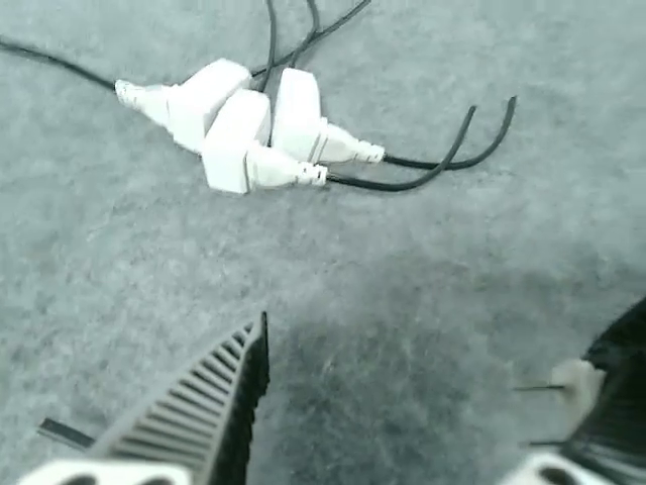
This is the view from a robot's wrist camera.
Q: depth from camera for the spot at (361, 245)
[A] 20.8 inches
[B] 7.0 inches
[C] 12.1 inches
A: [B] 7.0 inches
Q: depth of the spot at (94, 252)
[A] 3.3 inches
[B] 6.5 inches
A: [B] 6.5 inches
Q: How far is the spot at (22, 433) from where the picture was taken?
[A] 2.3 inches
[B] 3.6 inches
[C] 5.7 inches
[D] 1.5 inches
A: [C] 5.7 inches
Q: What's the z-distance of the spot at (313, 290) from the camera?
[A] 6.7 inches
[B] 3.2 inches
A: [A] 6.7 inches
